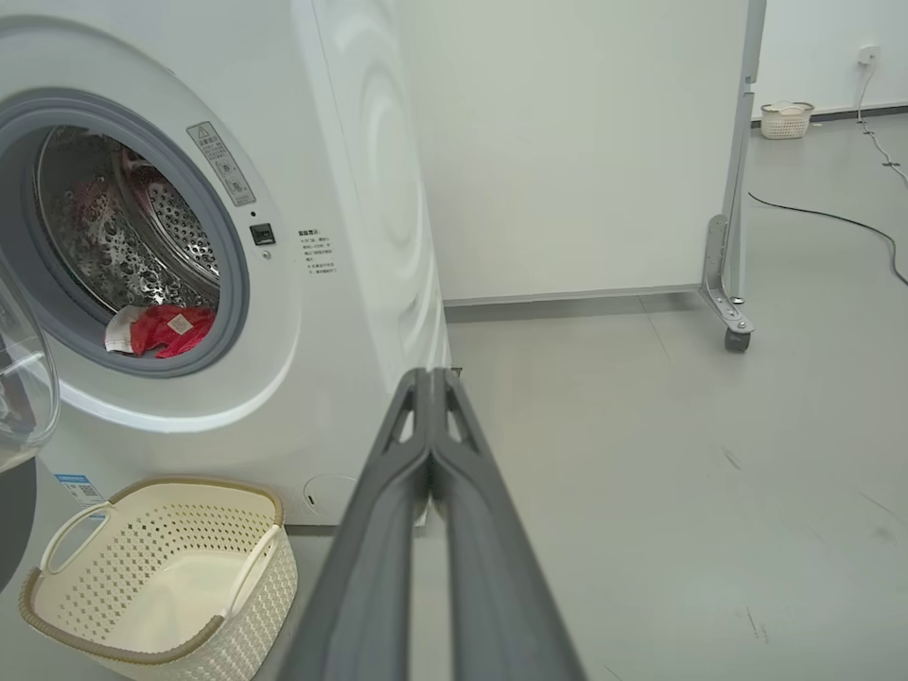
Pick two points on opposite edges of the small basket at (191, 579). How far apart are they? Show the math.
True span: about 30.9 cm
Endpoints: (26, 579), (296, 579)
Span in pixels = 296 - 26 = 270 px
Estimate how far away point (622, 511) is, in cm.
61.5
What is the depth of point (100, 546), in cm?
61.4
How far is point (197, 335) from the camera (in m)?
0.610
